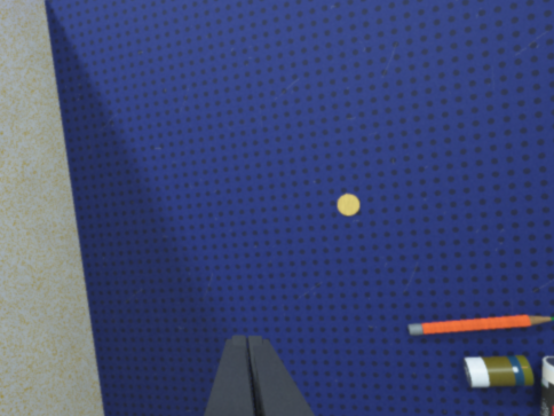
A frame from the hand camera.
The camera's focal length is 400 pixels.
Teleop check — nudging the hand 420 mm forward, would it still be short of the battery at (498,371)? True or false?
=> false
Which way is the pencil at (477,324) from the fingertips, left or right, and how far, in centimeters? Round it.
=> 24 cm to the right to line up with the pencil at (477,324).
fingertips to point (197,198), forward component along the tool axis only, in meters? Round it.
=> 0.31 m from the fingertips.
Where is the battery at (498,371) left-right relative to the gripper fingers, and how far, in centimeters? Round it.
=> Should be 25 cm to the right.
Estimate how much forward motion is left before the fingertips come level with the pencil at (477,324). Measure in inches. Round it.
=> I'd say 8 in.
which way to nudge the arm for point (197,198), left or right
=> From what I can see, left.
